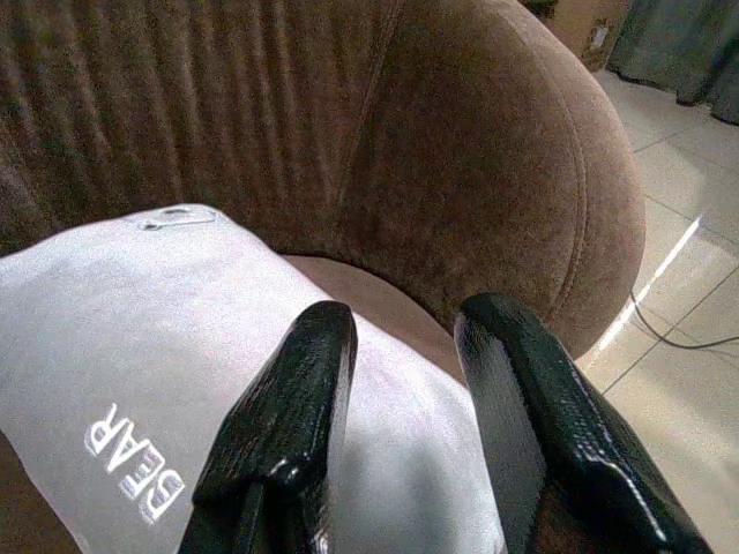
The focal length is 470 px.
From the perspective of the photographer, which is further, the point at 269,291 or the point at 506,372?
the point at 269,291

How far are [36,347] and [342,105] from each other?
0.372m

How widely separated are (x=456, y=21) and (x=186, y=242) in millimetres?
344

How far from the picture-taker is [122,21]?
0.470 metres

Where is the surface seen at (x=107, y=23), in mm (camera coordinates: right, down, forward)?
(-259, -248, 466)

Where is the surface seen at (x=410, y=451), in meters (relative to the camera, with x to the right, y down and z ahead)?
(0.021, 0.094, 0.248)

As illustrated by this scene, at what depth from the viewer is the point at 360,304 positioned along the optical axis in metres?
0.563

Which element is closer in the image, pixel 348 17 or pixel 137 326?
pixel 137 326

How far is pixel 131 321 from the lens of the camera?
27.6 centimetres

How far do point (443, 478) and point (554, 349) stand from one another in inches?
7.93

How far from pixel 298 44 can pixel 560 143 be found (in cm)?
29.0

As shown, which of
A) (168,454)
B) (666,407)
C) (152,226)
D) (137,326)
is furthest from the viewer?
(666,407)

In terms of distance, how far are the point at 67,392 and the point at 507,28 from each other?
47.8cm

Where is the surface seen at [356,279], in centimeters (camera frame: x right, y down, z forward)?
(-1.7, 0.7, 59.6)

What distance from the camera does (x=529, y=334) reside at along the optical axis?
0.256ft

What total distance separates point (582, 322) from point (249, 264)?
0.315 m

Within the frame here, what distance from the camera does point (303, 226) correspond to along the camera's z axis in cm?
58.6

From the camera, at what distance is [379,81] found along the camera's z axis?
0.503m

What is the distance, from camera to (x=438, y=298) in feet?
1.772

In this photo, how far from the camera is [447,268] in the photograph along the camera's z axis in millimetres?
511

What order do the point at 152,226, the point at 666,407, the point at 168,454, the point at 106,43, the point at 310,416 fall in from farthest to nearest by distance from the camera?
the point at 666,407 > the point at 106,43 > the point at 152,226 > the point at 168,454 > the point at 310,416

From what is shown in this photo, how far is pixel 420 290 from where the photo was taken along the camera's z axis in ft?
1.841

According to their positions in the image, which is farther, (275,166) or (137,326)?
(275,166)
